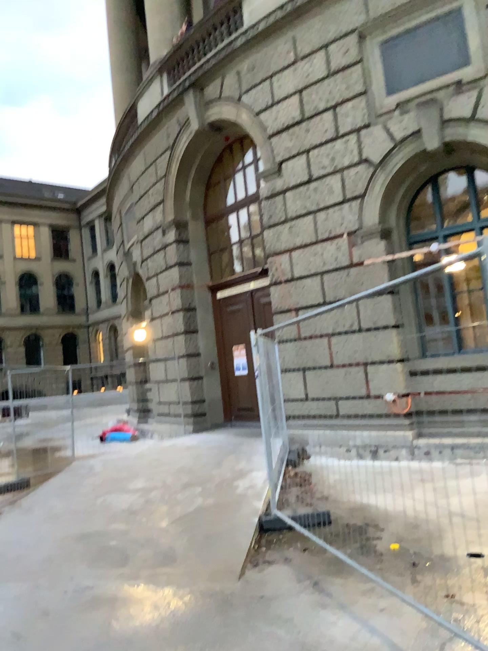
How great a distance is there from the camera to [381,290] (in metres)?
3.18

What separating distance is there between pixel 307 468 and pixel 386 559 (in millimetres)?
1349

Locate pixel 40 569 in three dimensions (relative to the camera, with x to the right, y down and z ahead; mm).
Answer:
(-1617, 2008, 4320)

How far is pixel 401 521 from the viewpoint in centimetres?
313

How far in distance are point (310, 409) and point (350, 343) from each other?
947 millimetres

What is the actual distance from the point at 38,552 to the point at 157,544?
1025 mm

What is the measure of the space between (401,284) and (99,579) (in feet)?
10.3

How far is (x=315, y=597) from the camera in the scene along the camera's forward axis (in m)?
3.56

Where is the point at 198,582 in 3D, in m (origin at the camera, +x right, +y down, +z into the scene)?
(-0.33, 1.93, 3.96)

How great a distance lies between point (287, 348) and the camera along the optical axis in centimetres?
485

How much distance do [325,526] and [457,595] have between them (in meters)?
1.29

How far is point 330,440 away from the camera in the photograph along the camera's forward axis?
401cm

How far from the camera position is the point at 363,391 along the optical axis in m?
3.47

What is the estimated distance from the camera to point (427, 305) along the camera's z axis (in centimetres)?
279

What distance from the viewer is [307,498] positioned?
4.56 metres

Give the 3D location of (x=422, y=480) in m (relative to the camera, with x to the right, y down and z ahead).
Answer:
(0.97, 0.88, 2.93)

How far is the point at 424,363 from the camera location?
2.77 meters
